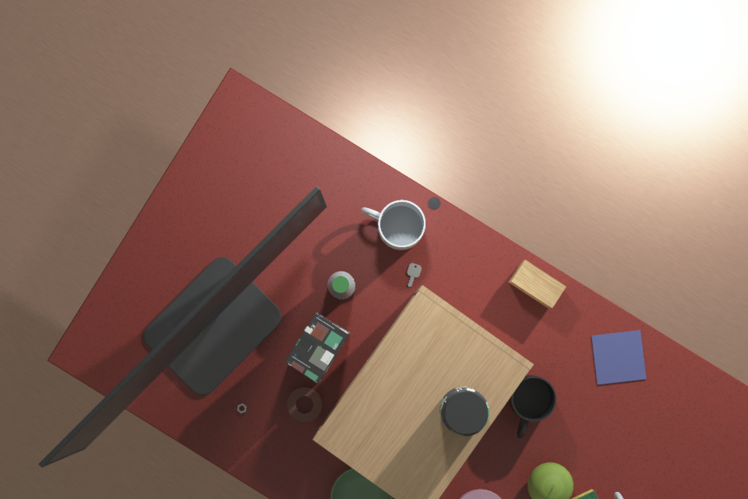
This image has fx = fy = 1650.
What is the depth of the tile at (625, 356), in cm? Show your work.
Physical size ≈ 8.9 cm
Edge pixels: (595, 360), (643, 354)
Apparent size = √((643 - 595)² + (360 - 354)²) = 48 px
Depth = focal length · physical size / apparent size = 1650 · 8.9 / 48 = 305.9 cm
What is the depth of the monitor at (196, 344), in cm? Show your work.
Physical size ≈ 16.8 cm
Edge pixels: (163, 310), (227, 375)
Apparent size = √((227 - 163)² + (375 - 310)²) = 91 px
Depth = focal length · physical size / apparent size = 1650 · 16.8 / 91 = 304.6 cm
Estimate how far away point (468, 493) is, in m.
3.009
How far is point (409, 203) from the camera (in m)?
2.966
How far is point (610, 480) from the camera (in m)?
3.030
